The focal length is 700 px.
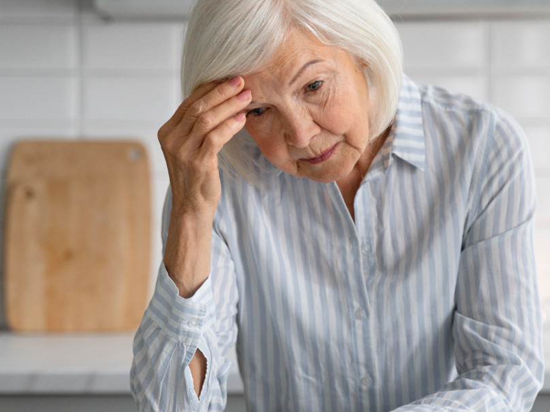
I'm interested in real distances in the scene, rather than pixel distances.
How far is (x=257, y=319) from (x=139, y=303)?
864mm

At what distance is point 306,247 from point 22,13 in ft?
4.09

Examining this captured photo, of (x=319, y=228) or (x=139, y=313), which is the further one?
(x=139, y=313)

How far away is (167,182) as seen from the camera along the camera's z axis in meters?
1.88

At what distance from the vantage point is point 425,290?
988 mm

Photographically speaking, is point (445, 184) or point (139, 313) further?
point (139, 313)

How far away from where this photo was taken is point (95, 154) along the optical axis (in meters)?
1.86

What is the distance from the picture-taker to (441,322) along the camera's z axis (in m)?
1.00

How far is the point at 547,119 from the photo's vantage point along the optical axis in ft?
6.01

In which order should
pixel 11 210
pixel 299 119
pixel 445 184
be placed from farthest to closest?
pixel 11 210
pixel 445 184
pixel 299 119

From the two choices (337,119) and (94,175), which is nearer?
(337,119)

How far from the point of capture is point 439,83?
1844 millimetres

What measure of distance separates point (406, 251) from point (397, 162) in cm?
13

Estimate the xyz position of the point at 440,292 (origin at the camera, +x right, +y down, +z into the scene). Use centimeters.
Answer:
(24, 12, 99)

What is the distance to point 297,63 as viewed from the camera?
786 mm

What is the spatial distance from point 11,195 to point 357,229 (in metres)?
1.16

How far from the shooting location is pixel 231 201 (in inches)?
40.2

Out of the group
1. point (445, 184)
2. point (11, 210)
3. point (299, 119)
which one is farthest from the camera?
point (11, 210)

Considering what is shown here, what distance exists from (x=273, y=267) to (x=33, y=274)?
1.04m

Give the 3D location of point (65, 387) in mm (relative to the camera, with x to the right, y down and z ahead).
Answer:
(-441, 382, 1493)

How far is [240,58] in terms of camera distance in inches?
30.8

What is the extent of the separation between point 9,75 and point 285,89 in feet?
4.32

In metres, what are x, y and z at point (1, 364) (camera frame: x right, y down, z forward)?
(-0.59, 0.34, 1.55)
